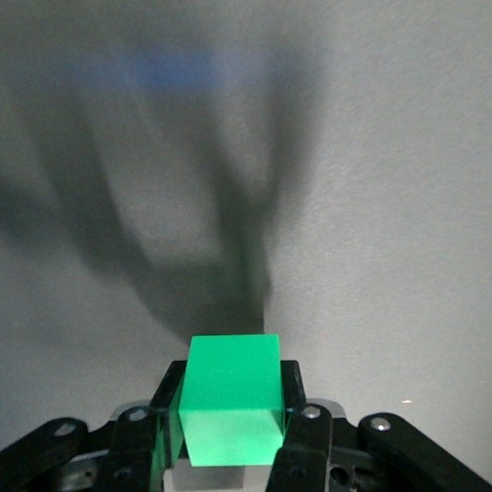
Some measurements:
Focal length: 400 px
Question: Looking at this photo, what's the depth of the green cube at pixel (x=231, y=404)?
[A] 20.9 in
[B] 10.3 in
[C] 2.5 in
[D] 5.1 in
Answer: [D] 5.1 in

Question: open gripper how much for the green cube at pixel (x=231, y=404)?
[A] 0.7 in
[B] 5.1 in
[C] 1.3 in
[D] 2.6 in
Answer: [C] 1.3 in

